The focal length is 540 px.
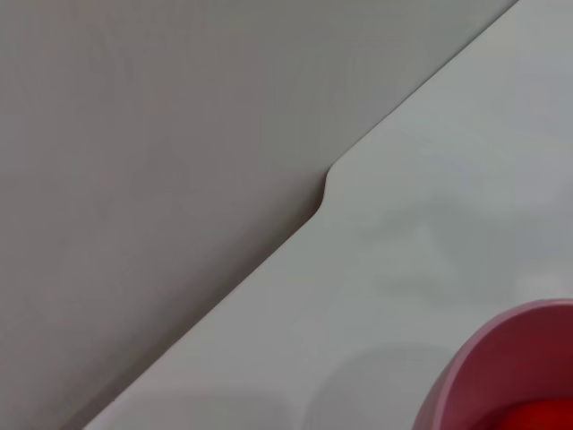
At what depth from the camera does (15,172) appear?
0.753 ft

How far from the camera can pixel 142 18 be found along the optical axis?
237 mm

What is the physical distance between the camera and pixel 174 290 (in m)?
0.374

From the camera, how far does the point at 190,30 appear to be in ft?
0.857

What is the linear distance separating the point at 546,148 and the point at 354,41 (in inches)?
7.66

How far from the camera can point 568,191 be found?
42.4 cm

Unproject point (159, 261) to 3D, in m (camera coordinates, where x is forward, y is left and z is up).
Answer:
(0.343, 0.076, -0.027)

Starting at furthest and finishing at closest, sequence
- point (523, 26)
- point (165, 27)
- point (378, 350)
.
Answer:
point (523, 26) → point (378, 350) → point (165, 27)

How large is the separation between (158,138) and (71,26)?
7.8cm

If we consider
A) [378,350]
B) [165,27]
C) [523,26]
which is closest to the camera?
[165,27]

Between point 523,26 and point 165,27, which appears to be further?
point 523,26

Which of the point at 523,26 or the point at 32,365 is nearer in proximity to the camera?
the point at 32,365

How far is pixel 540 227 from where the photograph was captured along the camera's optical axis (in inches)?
15.81

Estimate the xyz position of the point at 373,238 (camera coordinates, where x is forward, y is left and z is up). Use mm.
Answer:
(404, -69, -16)

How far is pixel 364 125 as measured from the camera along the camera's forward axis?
0.470m

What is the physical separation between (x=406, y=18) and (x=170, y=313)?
0.934ft

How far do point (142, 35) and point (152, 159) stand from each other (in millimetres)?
69

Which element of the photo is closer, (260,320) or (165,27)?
(165,27)

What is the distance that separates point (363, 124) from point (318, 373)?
8.74 inches

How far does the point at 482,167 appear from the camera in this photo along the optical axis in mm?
445

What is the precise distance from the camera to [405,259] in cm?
39.0

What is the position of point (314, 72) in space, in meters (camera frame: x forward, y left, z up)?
(0.365, -0.023, 0.097)

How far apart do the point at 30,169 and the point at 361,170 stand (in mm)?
278
